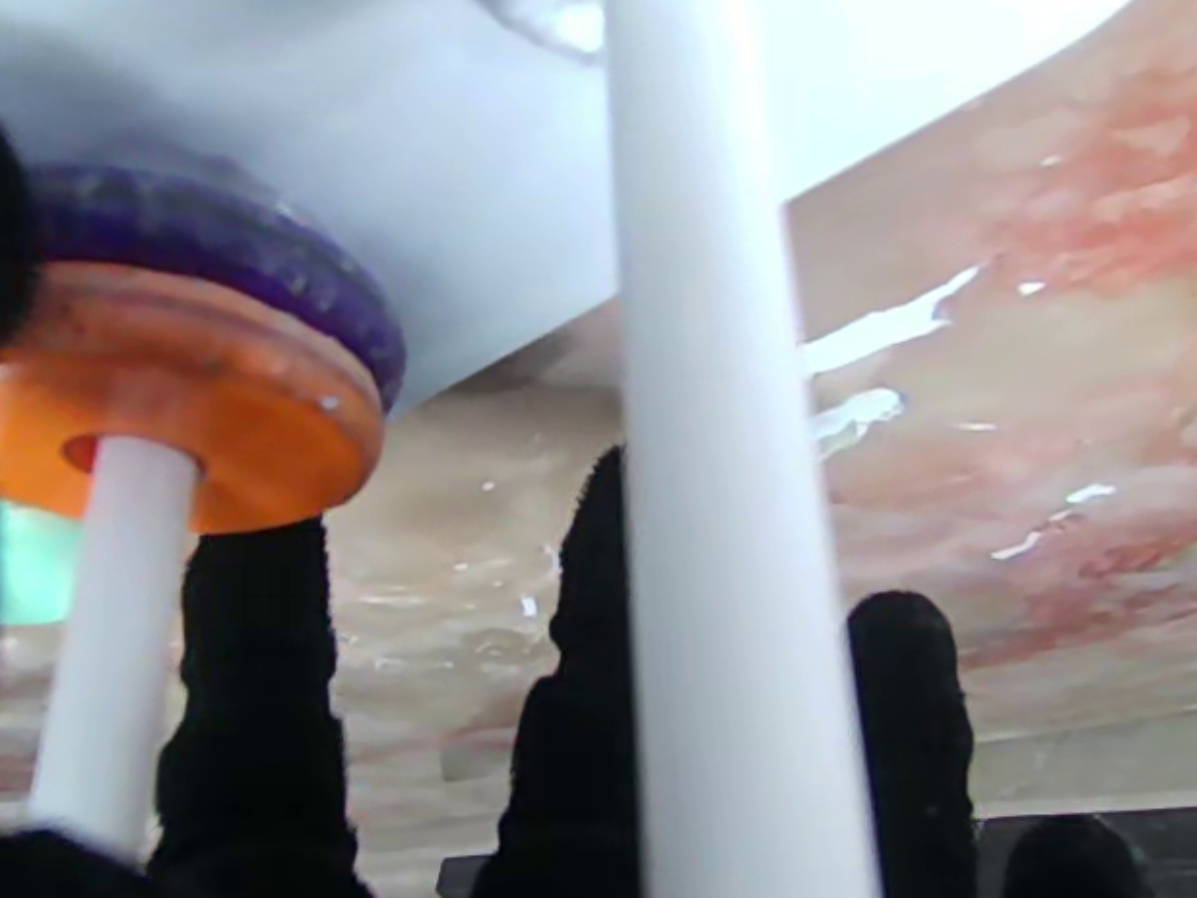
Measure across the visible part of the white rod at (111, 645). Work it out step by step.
Physical size ≈ 1.1 cm
Edge pixels: (63, 637), (168, 656)
Apparent size = √((168 - 63)² + (656 - 637)²) = 107 px
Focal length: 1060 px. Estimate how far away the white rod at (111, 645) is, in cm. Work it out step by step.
Depth = focal length · physical size / apparent size = 1060 · 1.1 / 107 = 10.9 cm
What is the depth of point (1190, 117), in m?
0.127
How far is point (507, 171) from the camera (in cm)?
11.9
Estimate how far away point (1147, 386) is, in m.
0.188
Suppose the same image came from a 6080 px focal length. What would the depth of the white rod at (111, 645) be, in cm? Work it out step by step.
Depth = focal length · physical size / apparent size = 6080 · 1.1 / 107 = 62.5 cm
